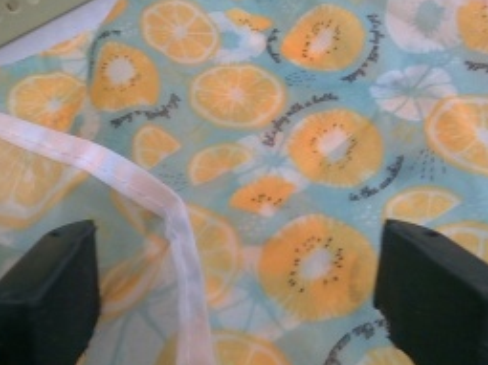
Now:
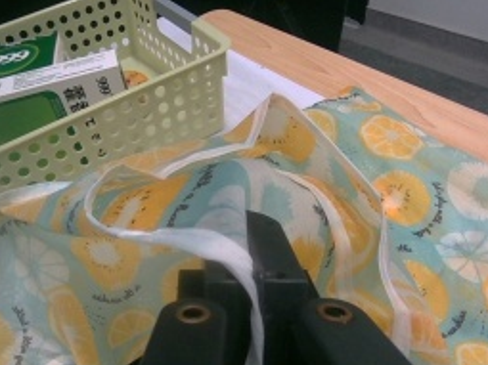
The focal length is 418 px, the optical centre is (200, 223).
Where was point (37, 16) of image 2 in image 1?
out of view
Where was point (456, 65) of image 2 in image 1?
out of view
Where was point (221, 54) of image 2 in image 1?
out of view
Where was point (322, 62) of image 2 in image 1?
out of view
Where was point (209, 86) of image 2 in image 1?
out of view
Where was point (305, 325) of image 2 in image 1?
on the gripper
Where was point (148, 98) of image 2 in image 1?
out of view
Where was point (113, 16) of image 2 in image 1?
out of view
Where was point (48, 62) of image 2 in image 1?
out of view
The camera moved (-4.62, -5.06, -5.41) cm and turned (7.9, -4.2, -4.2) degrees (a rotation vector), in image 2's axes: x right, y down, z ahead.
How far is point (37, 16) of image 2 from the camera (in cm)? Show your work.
Same point in image 1: out of view, so can't triangulate
Depth ≈ 42.6 cm
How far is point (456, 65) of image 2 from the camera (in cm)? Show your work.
Same point in image 1: out of view, so can't triangulate
Depth ≈ 148.8 cm
